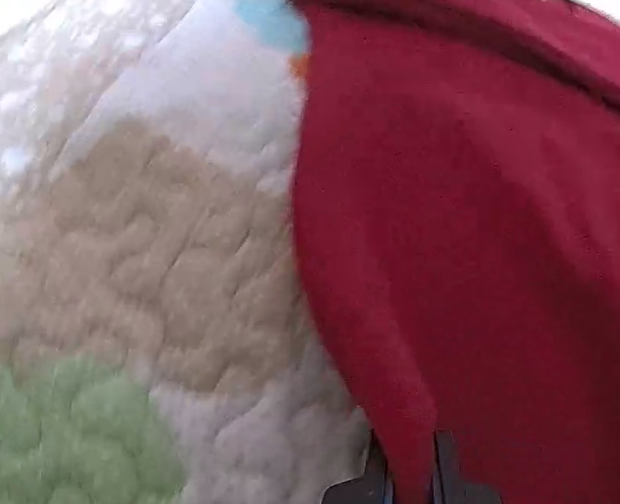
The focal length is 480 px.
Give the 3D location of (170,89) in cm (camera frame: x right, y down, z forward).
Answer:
(-6.5, -7.5, 20.7)

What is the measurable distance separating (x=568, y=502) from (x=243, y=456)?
0.106 m

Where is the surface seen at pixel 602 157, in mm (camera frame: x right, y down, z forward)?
(164, -61, 240)

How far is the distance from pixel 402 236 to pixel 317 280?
38 millimetres

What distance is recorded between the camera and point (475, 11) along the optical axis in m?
0.267

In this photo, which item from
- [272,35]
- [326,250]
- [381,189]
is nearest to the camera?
[326,250]

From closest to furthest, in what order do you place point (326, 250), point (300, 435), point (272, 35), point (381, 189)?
point (300, 435), point (326, 250), point (381, 189), point (272, 35)

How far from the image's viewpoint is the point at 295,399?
0.144 m

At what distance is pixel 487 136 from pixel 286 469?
0.165 meters

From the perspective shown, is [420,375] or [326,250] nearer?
[420,375]

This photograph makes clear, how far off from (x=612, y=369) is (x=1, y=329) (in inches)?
8.26

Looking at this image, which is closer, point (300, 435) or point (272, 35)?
point (300, 435)

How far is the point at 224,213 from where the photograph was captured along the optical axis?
0.176m

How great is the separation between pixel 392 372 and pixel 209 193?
9.6 centimetres

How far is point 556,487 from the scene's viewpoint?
0.127 m

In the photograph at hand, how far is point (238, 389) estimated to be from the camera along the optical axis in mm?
142

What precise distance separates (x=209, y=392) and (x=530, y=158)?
0.559 ft

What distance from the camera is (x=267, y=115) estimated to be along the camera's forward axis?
0.209 metres

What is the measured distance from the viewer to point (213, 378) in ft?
0.469

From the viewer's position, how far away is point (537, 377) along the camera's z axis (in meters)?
0.146

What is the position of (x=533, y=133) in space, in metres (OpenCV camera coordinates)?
(0.111, -0.064, 0.225)

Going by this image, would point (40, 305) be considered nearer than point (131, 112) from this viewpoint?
Yes

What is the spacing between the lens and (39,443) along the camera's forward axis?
117 millimetres
